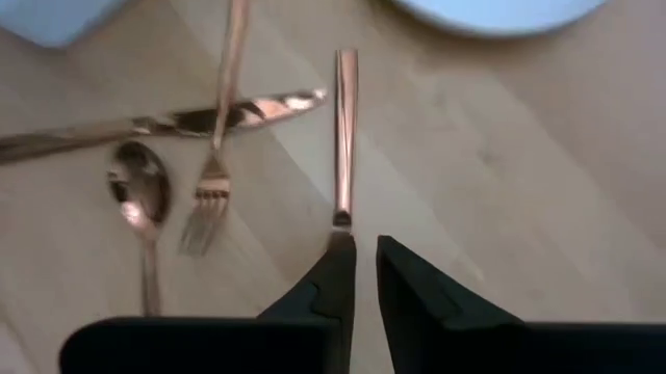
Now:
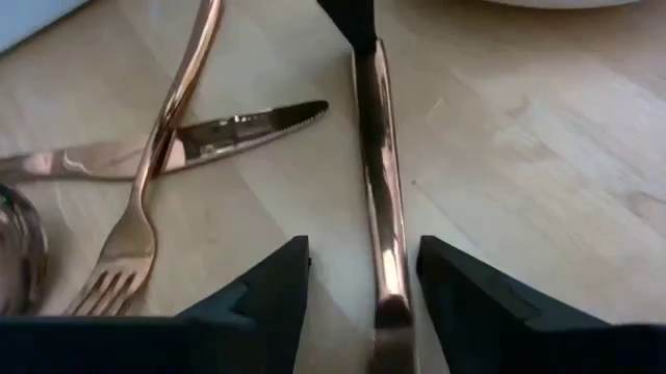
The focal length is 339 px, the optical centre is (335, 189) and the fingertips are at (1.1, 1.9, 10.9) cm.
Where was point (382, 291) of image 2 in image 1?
[338, 203]
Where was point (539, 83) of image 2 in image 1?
[455, 85]
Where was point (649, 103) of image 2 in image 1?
[515, 105]
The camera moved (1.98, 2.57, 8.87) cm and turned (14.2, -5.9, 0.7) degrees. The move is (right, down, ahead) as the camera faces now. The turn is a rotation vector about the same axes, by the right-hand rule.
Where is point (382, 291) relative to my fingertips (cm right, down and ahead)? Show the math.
Match in image 1: (338, 203)
Lens distortion: small
Without the rotation = (338, 203) rotated by (-14.2, 5.9, -0.7) degrees = (375, 290)
Disparity in x = 375 − 382 = -7 px, too small to triangulate
Depth by eye ≈ 10.4 cm
Right of the camera = (x − centre x) × depth / focal length = (382 − 335) × 10.4 / 339 = 1.4 cm
Down from the camera = (y − centre y) × depth / focal length = (291 − 189) × 10.4 / 339 = 3.1 cm
From the fingertips = (right, down, depth) − fingertips = (1.4, 3.1, 10.4) − (1.1, 1.9, 10.9) = (0.3, 1.2, -0.5) cm
Would the fingertips close on that exact spot? maybe
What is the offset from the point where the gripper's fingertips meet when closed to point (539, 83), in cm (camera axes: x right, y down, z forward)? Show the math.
Match in image 1: (455, 85)
Lens distortion: small
Without the rotation = (455, 85) rotated by (-14.2, 5.9, -0.7) degrees = (489, 168)
Disparity in y = 168 − 83 = 85 px
Pixels from centre = 168 − 189 = -21 px
Depth = (focal length × move down − pixels from centre × move ahead) / disparity = (339 × 2.57 − (-21) × 8.87) / 85 = (871.23 − (-186.27)) / 85 = 1057.5 / 85 = 12.4 cm
Right of the camera = (x − centre x) × depth / focal length = (539 − 335) × 12.4 / 339 = 7.5 cm
Down from the camera = (y − centre y) × depth / focal length = (83 − 189) × 12.4 / 339 = -3.9 cm
From the fingertips = (right, down, depth) − fingertips = (7.5, -3.9, 12.4) − (1.1, 1.9, 10.9) = (6.4, -5.8, 1.5) cm
Would the fingertips close on that exact spot? no
